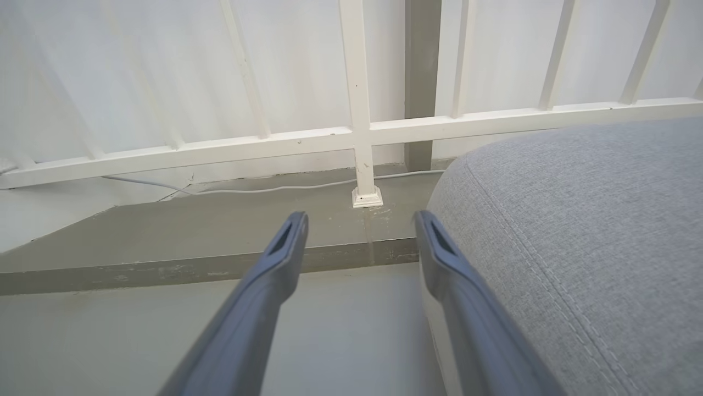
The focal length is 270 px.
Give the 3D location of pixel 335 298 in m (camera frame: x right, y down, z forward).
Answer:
(-0.029, 0.201, 0.534)

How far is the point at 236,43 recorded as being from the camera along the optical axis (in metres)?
0.468

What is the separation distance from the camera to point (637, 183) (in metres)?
0.186

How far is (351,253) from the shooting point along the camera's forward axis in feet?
1.854

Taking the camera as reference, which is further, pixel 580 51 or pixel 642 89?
pixel 580 51

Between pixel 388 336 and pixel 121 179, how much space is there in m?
0.722

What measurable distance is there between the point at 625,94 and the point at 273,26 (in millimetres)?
824

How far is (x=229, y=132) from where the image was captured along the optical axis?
2.690 feet

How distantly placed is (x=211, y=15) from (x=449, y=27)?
588 millimetres

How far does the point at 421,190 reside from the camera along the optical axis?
680mm

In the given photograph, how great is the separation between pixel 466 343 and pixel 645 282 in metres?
0.148

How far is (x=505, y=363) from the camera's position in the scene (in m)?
0.055

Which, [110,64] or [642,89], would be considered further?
[110,64]

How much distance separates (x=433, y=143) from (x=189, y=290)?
729 millimetres

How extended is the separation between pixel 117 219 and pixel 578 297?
3.152 feet

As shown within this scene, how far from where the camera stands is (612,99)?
31.68 inches

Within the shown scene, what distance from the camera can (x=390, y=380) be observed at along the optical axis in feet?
1.333

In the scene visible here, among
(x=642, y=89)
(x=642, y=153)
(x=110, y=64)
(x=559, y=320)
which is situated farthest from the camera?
(x=110, y=64)

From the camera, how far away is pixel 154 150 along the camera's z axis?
585 millimetres

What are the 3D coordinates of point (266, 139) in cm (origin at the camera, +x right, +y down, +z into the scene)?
(-17.6, -12.3, 56.9)

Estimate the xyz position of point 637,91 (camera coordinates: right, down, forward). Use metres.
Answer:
(0.608, -0.224, 0.533)

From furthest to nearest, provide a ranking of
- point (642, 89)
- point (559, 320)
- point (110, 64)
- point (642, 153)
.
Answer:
point (110, 64), point (642, 89), point (642, 153), point (559, 320)

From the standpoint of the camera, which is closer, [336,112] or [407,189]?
[407,189]
